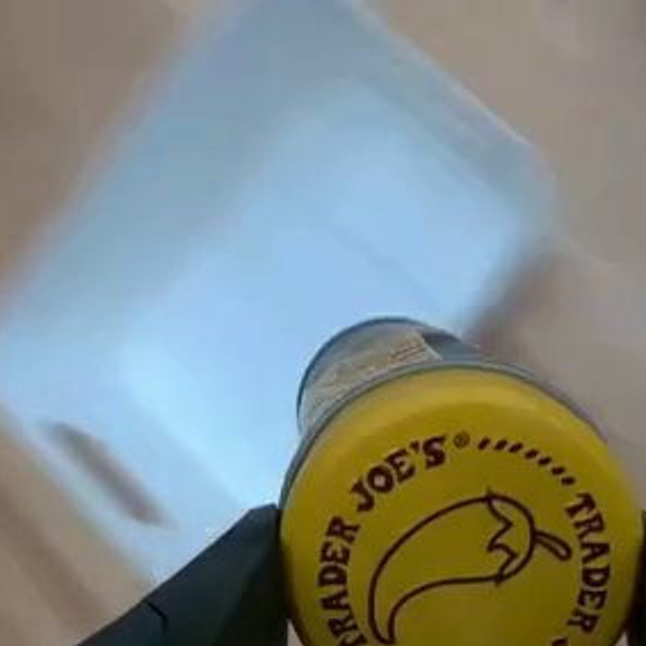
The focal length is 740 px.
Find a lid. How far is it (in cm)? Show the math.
Position in the image: (462, 514)
Edges: (284, 517), (633, 578)
Size in pixels = √((633 − 284)² + (578 − 517)²) = 354 px
Actual size ≈ 4.4 cm
Depth = focal length × actual size ÷ size in pixels = 740 × 4.4 ÷ 354 = 9.2 cm
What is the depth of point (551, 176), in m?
0.302
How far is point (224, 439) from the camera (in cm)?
34.4
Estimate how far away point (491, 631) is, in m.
0.095
